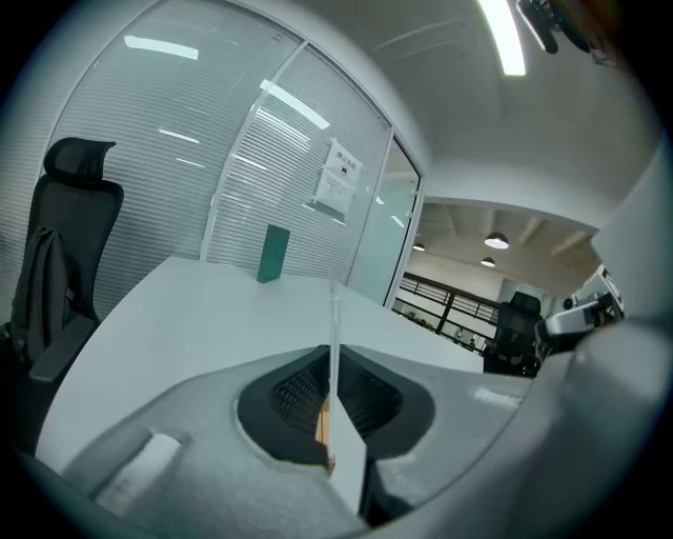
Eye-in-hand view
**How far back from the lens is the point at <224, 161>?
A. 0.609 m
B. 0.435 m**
A

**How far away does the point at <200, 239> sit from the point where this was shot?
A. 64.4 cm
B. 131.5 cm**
A

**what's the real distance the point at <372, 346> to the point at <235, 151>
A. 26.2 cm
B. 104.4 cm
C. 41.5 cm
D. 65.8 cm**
B

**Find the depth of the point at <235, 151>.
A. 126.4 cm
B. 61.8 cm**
B

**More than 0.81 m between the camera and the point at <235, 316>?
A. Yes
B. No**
B

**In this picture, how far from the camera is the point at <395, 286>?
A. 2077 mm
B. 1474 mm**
A

